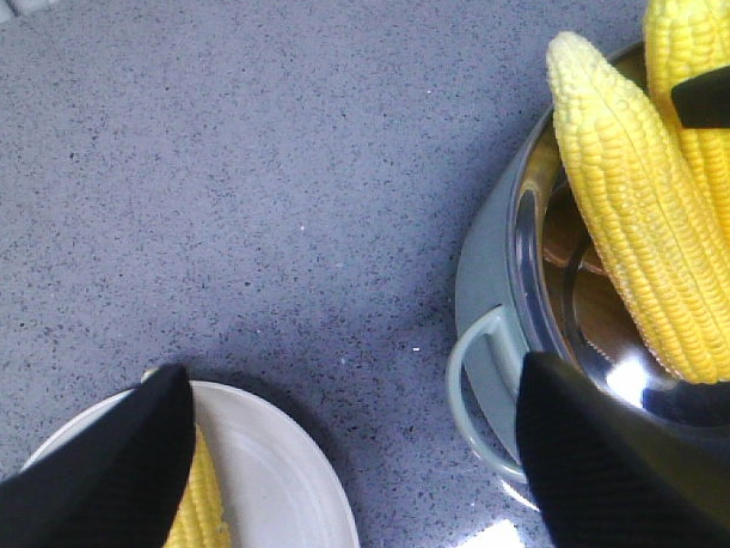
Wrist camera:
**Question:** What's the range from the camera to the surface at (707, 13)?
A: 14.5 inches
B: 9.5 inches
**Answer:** B: 9.5 inches

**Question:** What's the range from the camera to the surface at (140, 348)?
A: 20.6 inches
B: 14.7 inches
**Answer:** B: 14.7 inches

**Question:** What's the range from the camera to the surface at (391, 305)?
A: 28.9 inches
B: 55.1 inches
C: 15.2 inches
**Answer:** C: 15.2 inches

